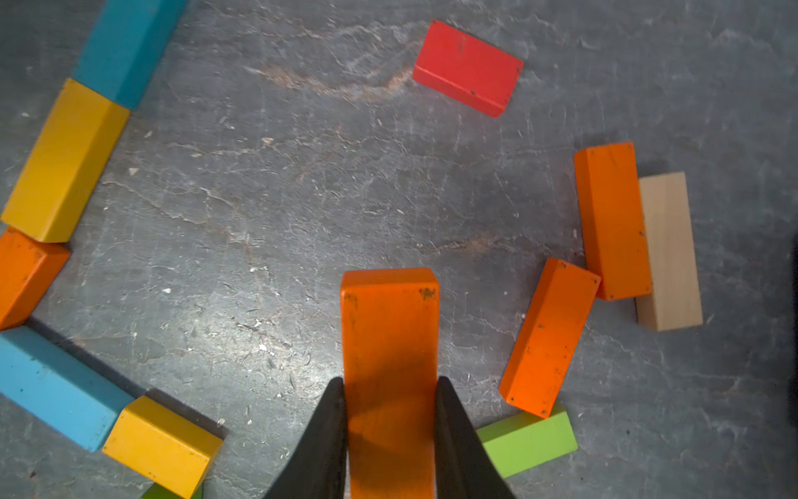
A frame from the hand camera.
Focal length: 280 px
- Length of the red block near (464, 68) (longest side)? Give it in inches. Return JSON.
- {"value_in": 2.4}
- i need the depth for the lime green block near (525, 440)
Give it in inches. Return JSON.
- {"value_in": 7.0}
